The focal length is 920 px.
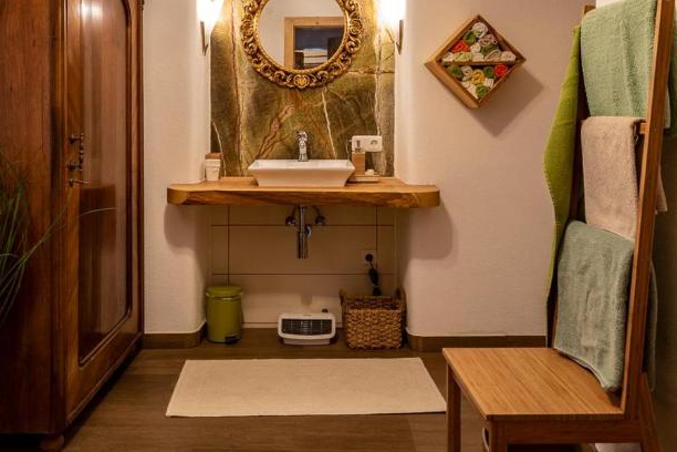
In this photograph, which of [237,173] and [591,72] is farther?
[237,173]

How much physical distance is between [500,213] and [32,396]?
2471 mm

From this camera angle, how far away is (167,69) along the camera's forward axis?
4395mm

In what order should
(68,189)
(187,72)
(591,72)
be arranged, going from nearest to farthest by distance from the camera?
(591,72), (68,189), (187,72)

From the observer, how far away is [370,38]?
490 centimetres

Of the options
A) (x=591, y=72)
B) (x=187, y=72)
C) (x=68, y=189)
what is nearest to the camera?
(x=591, y=72)

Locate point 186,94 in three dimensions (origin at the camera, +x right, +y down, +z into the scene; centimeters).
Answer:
(-73, -63, 441)

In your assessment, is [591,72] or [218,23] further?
[218,23]

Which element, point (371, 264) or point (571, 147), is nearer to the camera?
point (571, 147)

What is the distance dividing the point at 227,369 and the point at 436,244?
119 centimetres

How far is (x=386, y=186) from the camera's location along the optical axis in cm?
448

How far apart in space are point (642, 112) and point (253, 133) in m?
3.14

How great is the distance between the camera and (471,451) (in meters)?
3.04

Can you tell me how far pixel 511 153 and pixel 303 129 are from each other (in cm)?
110

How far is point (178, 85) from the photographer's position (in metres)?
4.40

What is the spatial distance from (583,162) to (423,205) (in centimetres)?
212

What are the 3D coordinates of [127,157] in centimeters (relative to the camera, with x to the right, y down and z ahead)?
(-93, -30, 403)

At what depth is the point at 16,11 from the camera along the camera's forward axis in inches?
111

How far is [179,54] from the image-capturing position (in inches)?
174

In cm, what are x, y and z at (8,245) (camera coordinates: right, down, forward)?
(-98, 6, 266)

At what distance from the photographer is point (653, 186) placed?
1842mm

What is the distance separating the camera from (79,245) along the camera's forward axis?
122 inches

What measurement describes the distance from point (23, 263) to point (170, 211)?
180cm
